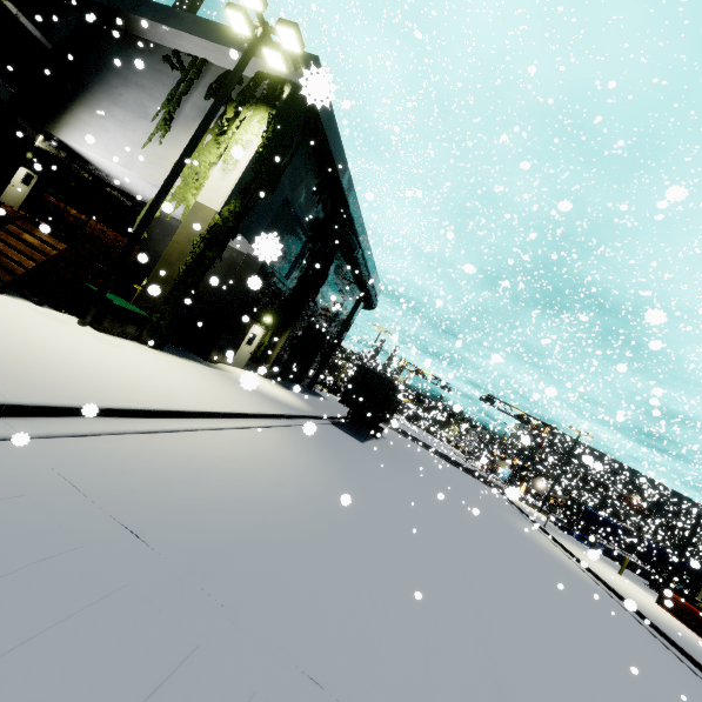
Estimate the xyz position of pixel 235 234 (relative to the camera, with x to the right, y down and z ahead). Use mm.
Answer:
(-4098, -4120, 13363)

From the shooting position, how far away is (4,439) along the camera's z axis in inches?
165

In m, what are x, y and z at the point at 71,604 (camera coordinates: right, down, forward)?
(-2.11, 1.92, 2.79)

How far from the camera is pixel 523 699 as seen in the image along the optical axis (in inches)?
195

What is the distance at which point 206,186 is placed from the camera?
12387 millimetres

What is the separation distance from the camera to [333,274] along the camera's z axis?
2467 centimetres

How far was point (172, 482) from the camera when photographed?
5332mm

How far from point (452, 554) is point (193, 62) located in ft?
60.4

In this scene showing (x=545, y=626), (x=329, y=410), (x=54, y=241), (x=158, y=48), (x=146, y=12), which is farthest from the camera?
(x=329, y=410)

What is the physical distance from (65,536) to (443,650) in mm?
4773

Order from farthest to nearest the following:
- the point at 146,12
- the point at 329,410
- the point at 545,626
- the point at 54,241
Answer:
the point at 329,410 > the point at 146,12 > the point at 54,241 > the point at 545,626

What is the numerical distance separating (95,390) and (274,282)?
42.3 feet

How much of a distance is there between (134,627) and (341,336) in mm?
28872

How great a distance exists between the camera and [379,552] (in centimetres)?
704

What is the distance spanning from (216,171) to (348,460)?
10893mm

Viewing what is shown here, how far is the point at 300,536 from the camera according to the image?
587cm

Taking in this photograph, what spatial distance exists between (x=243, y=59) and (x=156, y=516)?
38.9ft

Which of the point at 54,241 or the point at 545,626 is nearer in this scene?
the point at 545,626

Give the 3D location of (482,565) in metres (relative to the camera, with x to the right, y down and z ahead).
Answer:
(3.52, 5.74, 10.05)

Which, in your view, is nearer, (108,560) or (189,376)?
(108,560)

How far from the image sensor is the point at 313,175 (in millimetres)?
17014

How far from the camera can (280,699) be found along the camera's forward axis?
2.99 meters

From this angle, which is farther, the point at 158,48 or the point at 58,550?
the point at 158,48
